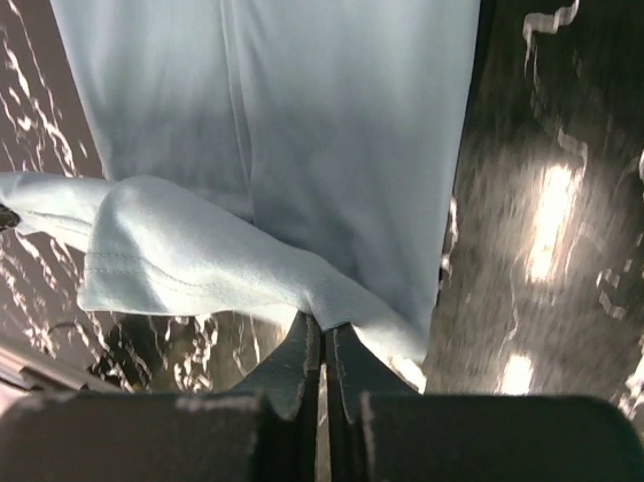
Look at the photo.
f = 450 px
**Question:** Using depth, how far is the spot at pixel (x=367, y=371) from the spot at pixel (x=47, y=12), in cm?
**Answer:** 30.9

**Question:** Of the two, the spot at pixel (x=56, y=68) and the spot at pixel (x=435, y=295), which is closest to the camera?
**Answer:** spot at pixel (x=435, y=295)

**Question:** What's the distance from my viewpoint to the spot at pixel (x=367, y=371), in cm?
**Answer:** 8.9

